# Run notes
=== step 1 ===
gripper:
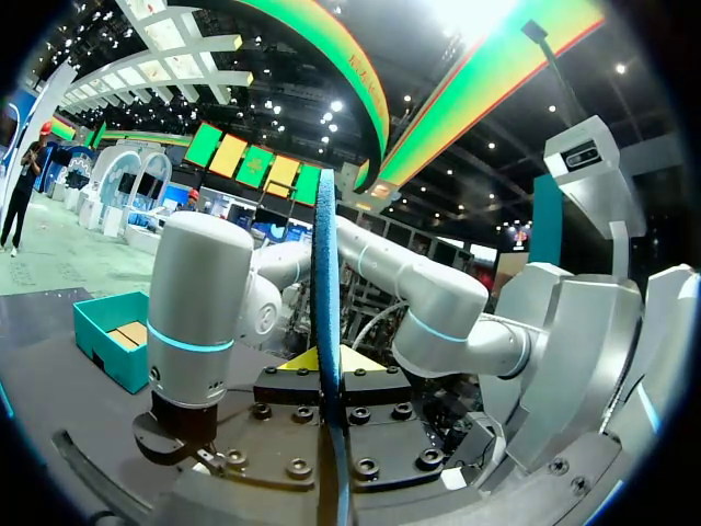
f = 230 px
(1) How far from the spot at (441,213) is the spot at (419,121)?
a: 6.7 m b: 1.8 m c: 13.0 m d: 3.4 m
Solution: d
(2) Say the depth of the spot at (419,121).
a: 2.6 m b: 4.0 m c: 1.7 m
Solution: b
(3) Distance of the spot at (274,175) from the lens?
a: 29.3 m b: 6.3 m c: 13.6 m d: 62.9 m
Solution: b
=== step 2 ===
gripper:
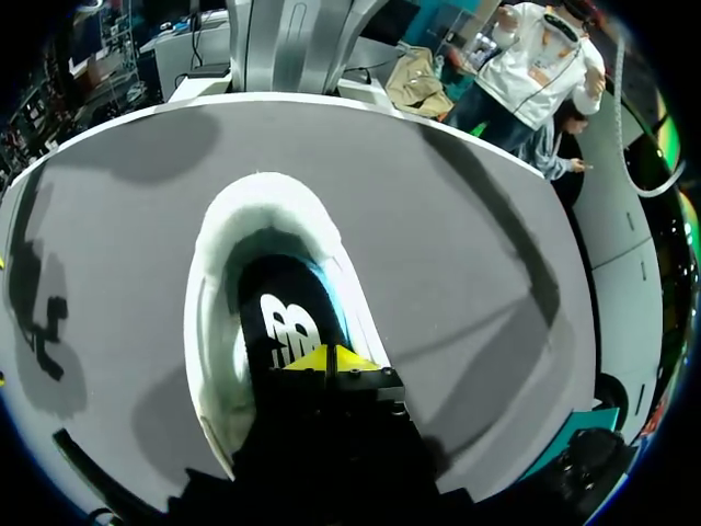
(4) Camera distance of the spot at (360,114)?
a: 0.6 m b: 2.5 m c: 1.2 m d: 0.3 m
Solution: d
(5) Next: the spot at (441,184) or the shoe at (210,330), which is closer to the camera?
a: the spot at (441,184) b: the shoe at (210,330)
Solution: b
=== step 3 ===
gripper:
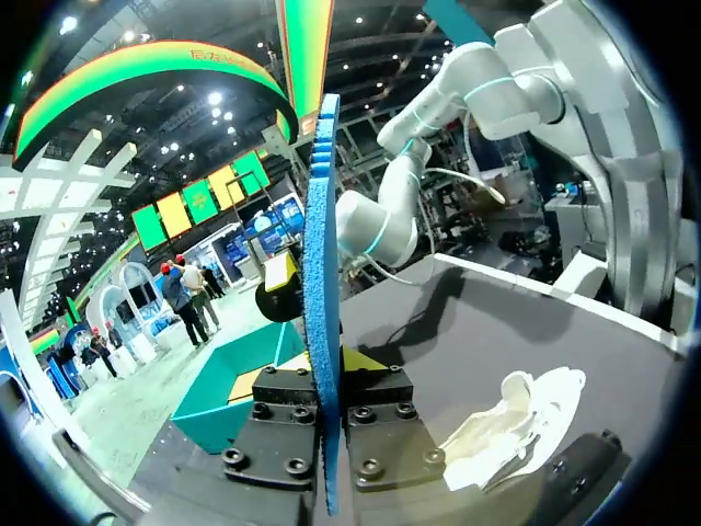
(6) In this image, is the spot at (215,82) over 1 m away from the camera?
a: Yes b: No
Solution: a
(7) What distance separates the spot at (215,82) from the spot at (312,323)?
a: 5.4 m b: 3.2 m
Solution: a
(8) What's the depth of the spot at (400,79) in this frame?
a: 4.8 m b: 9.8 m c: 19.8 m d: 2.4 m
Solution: a
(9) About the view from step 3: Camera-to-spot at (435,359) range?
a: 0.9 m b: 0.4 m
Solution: b
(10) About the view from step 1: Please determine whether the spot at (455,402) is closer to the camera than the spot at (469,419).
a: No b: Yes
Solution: a
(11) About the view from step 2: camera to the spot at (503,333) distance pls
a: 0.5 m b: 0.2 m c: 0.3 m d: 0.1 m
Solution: b
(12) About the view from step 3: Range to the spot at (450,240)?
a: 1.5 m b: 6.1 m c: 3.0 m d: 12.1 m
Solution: c
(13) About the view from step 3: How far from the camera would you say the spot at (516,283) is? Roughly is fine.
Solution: 0.5 m
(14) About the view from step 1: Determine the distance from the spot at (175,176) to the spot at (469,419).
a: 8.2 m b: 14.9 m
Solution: a
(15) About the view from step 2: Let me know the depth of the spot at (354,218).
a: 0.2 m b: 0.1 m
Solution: a
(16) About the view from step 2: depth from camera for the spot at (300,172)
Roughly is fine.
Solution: 0.2 m
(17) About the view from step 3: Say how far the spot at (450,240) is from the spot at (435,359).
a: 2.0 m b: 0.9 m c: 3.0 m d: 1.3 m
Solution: c
